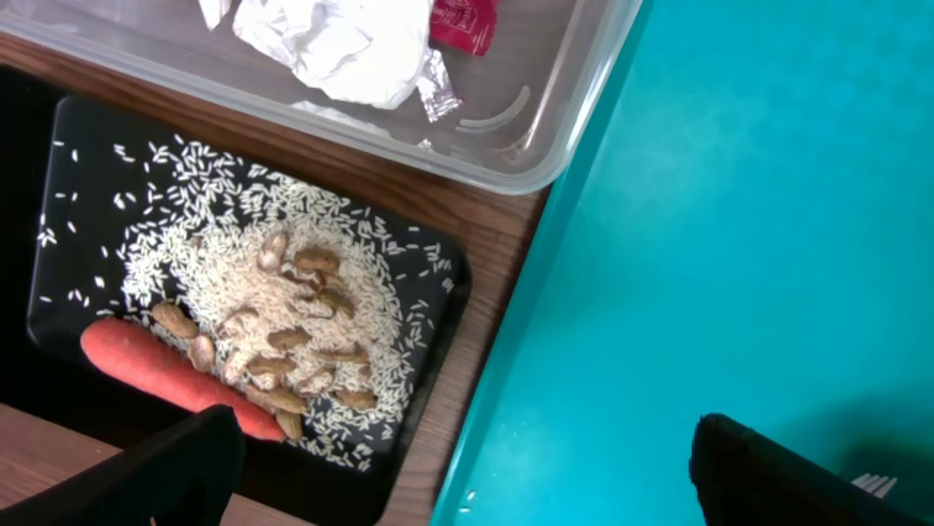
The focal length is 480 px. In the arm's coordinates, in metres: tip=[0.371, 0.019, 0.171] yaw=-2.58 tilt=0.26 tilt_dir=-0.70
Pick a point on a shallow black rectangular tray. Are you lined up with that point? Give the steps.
Shallow black rectangular tray: pixel (53, 386)
Spot straight below the gripper: (493, 260)
Offset right in the image: about -0.279 m
Offset up in the image: about -0.087 m
Image right, in the arm's axes = (cos(yaw), sin(yaw)) = (cos(-2.58), sin(-2.58)) = (-0.846, -0.533)
Image up, in the arm's axes = (-sin(yaw), cos(yaw)) = (0.533, -0.846)
Move = offset right * image right + offset up * image up = -0.279 * (-0.846, -0.533) + (-0.087) * (0.533, -0.846) = (0.190, 0.222) m
New position = tip + move = (0.371, 0.019) + (0.190, 0.222) = (0.561, 0.241) m
Distance to move = sqrt(0.190^2 + 0.222^2) = 0.292 m
Lined up (within 0.02 m)? 0.292 >= 0.02, so no
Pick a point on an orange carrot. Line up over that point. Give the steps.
Orange carrot: pixel (124, 351)
Spot straight below the gripper: (493, 260)
Offset right in the image: about -0.217 m
Offset up in the image: about -0.056 m
Image right, in the arm's axes = (cos(yaw), sin(yaw)) = (cos(-2.58), sin(-2.58)) = (-0.846, -0.533)
Image up, in the arm's axes = (-sin(yaw), cos(yaw)) = (0.533, -0.846)
Move = offset right * image right + offset up * image up = -0.217 * (-0.846, -0.533) + (-0.056) * (0.533, -0.846) = (0.154, 0.163) m
New position = tip + move = (0.371, 0.019) + (0.154, 0.163) = (0.525, 0.182) m
Distance to move = sqrt(0.154^2 + 0.163^2) = 0.224 m
Lined up already (within 0.02 m)? 0.224 >= 0.02, so no
